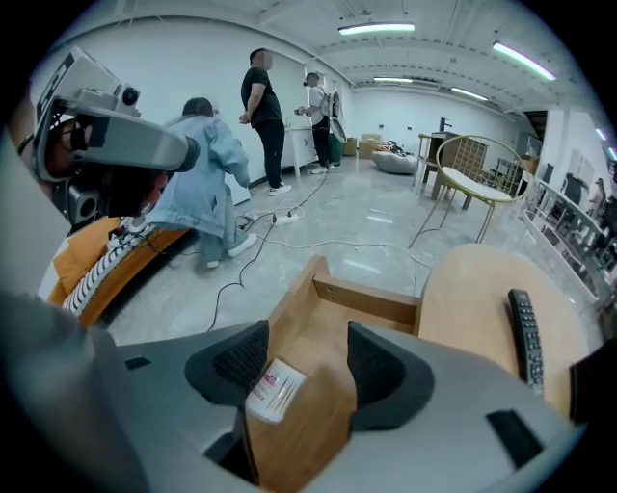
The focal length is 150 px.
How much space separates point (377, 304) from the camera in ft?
0.66

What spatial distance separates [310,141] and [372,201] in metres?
1.76

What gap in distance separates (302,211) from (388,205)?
2.711 feet

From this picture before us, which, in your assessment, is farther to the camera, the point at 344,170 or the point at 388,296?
the point at 344,170

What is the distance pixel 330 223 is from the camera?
1105 mm

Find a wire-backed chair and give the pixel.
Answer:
(477, 173)

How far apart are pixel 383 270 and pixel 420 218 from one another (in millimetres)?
760

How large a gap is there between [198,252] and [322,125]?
2394 mm

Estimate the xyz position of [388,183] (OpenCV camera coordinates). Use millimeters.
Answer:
(1116, -893, 1747)

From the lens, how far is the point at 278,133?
50.17 inches

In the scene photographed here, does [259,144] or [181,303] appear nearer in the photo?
[181,303]

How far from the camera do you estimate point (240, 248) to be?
947mm

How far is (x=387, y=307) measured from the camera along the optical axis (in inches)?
7.59

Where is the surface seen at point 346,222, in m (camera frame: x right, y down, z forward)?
(0.301, -0.197, 1.098)

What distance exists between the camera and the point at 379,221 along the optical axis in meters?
1.06

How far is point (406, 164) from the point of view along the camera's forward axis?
1.91m

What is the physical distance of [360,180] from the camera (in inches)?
74.38

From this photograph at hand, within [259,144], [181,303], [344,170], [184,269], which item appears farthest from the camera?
[344,170]
